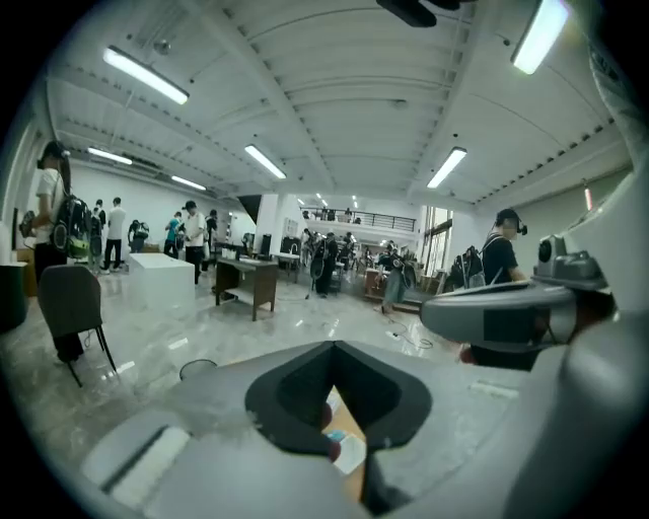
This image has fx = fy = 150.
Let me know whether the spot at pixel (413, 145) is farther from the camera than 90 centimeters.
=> Yes.
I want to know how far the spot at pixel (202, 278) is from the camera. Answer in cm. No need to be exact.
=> Measured from the camera, the spot at pixel (202, 278) is 296 centimeters away.
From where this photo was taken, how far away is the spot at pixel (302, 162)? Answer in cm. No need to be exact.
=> The distance between the lens and the spot at pixel (302, 162) is 282 centimeters.
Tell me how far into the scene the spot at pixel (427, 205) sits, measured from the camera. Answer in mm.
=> The distance from the camera to the spot at pixel (427, 205) is 3227 millimeters.
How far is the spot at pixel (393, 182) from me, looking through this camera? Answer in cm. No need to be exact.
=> The spot at pixel (393, 182) has a depth from the camera of 308 centimeters.
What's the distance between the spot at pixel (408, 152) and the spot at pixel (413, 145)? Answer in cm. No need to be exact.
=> Measured in 3D, the distance from the spot at pixel (408, 152) to the spot at pixel (413, 145) is 19 centimeters.
